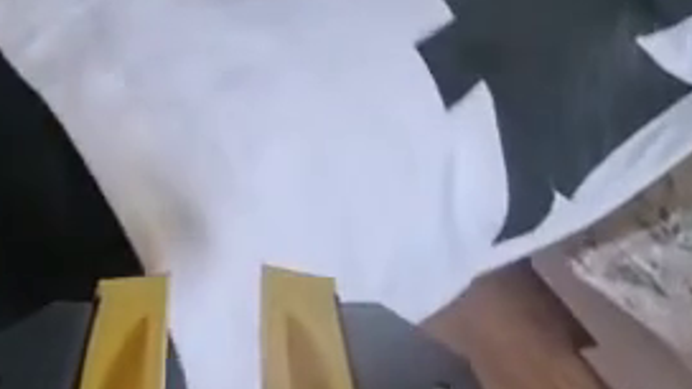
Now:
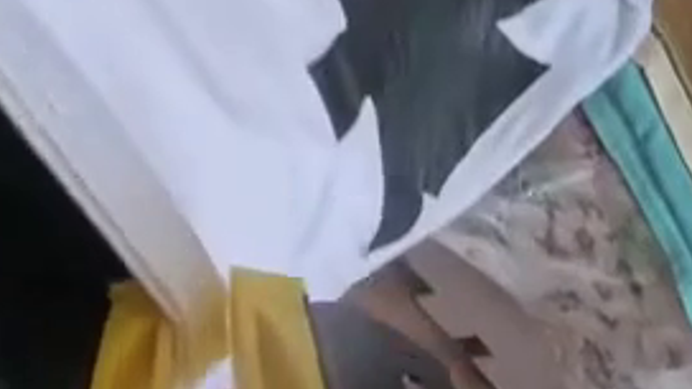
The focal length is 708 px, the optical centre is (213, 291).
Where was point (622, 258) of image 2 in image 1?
out of view
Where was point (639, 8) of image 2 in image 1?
out of view
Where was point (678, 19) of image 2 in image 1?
out of view
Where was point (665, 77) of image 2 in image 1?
out of view
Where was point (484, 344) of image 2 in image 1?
out of view
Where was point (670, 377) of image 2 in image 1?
out of view
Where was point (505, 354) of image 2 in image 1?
out of view
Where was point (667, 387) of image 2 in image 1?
out of view
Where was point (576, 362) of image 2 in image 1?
out of view
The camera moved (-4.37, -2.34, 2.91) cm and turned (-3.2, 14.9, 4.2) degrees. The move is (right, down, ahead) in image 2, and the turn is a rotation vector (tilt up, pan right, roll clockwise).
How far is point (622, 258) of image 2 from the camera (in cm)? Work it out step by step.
In image 1: out of view, so can't triangulate
Estimated depth ≈ 76.1 cm
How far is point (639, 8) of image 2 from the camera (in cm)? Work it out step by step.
In image 1: out of view, so can't triangulate
Estimated depth ≈ 58.0 cm
